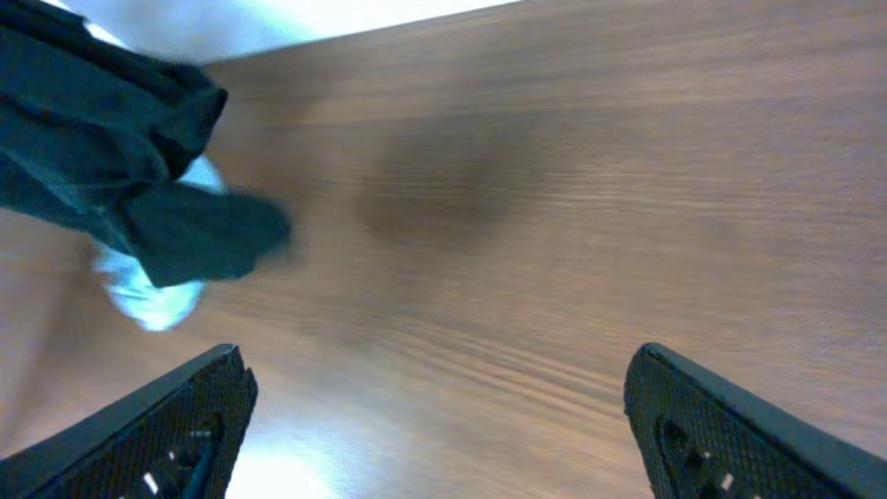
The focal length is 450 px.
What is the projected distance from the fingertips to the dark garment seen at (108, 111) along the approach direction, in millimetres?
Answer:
To be level with the dark garment seen at (108, 111), the gripper must still advance 210 millimetres.
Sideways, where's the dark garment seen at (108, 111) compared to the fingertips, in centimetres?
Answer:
Measured left/right from the fingertips, the dark garment seen at (108, 111) sits 20 centimetres left.
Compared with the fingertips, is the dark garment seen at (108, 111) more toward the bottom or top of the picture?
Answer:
The dark garment seen at (108, 111) is nearer the top of the picture than the fingertips.
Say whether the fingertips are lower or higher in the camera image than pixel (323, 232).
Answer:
The fingertips are lower in the camera image.
